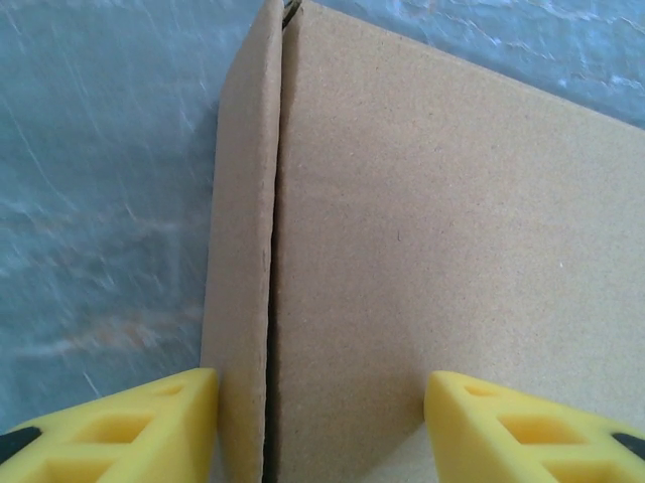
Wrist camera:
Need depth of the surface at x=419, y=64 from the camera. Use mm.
Around 104 mm.
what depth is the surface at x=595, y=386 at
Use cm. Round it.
13 cm from the camera.
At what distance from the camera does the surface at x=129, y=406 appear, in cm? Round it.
7 cm from the camera.
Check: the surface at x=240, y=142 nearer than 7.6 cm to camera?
no
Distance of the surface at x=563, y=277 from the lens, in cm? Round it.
Estimated at 12 cm.
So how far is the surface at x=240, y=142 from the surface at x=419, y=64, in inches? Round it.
2 in
